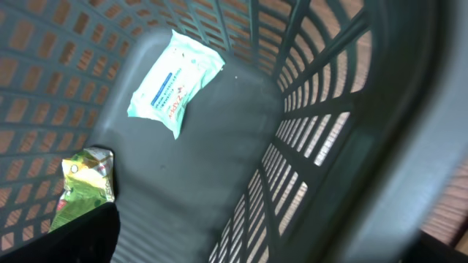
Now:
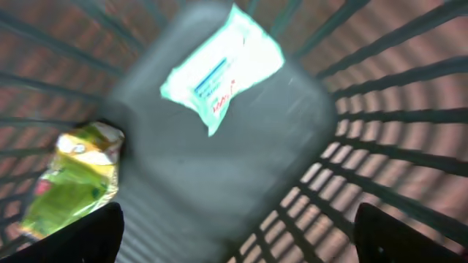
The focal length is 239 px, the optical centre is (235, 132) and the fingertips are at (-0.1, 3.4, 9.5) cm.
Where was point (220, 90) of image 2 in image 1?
[171, 99]
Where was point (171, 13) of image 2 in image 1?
[124, 50]
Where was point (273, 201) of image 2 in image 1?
[244, 187]
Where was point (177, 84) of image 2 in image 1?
[139, 103]
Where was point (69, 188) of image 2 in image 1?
[80, 203]
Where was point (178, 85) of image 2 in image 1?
[141, 104]
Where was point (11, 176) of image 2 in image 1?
[35, 199]
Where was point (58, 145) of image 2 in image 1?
[63, 170]
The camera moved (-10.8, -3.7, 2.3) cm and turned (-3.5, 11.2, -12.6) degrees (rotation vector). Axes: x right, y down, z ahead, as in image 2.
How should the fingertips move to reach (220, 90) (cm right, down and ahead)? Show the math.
In image 1: (171, 99)
Lens distortion: small
With the camera's turn undone = (171, 99) rotated by (3.5, -11.2, 12.6) degrees = (128, 61)
Disparity in x = 128 − 220 = -92 px
Pixels from centre = 128 − 235 = -107 px
Depth = (focal length × move right − pixels from centre × move ahead) / disparity = (239 × (-10.8) − (-107) × 2.3) / (-92) = (-2581.2 − (-246.1)) / (-92) = -2335.1 / (-92) = 25.4 cm
Right of the camera = (x − centre x) × depth / focal length = (220 − 235) × 25.4 / 239 = -1.6 cm
Down from the camera = (y − centre y) × depth / focal length = (90 − 132) × 25.4 / 239 = -4.5 cm
Offset = (right, down, depth) − fingertips = (-1.6, -4.5, 25.4) − (-0.1, 3.4, 9.5) = (-1.5, -7.9, 15.9) cm
Between the fingers? no
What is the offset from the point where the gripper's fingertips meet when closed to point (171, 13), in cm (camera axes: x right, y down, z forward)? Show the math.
In image 1: (124, 50)
Lens distortion: small
With the camera's turn undone = (124, 50) rotated by (3.5, -11.2, 12.6) degrees = (83, -9)
Disparity in x = 83 − 171 = -88 px
Pixels from centre = 83 − 235 = -152 px
Depth = (focal length × move right − pixels from centre × move ahead) / disparity = (239 × (-10.8) − (-152) × 2.3) / (-88) = (-2581.2 − (-349.6)) / (-88) = -2231.6 / (-88) = 25.4 cm
Right of the camera = (x − centre x) × depth / focal length = (171 − 235) × 25.4 / 239 = -6.8 cm
Down from the camera = (y − centre y) × depth / focal length = (13 − 132) × 25.4 / 239 = -12.6 cm
Offset = (right, down, depth) − fingertips = (-6.8, -12.6, 25.4) − (-0.1, 3.4, 9.5) = (-6.7, -16.0, 15.9) cm
Between the fingers? no
